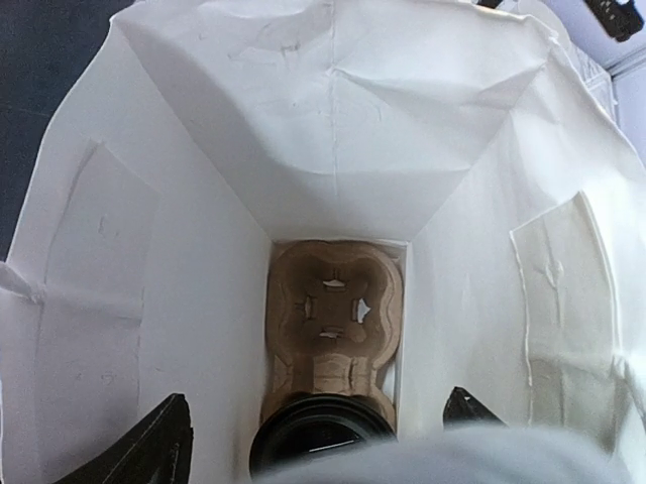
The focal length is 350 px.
Operator: I'd like to know the distance between the point at column 577, row 52 and the point at column 576, row 55. Use cm.
Robot: About 1.4 centimetres, straight-line.
Operator: At what distance from the camera does the point at column 576, row 55 appear in cm?
Robot: I'd estimate 47.3 centimetres.
Operator: What's the z-distance of the point at column 82, row 65 from the camera in cm?
Robot: Around 32.7 centimetres.
Operator: Depth comparison between the point at column 181, row 415 and the point at column 577, row 52: which is farther?
Robot: The point at column 577, row 52 sits farther back.
Operator: What's the camera depth reading for the point at column 30, row 100 in cm?
Robot: The point at column 30, row 100 sits about 31.2 centimetres away.
Operator: 75 centimetres: is the point at column 70, row 64 farther than that from the camera? Answer yes or no.
Robot: no
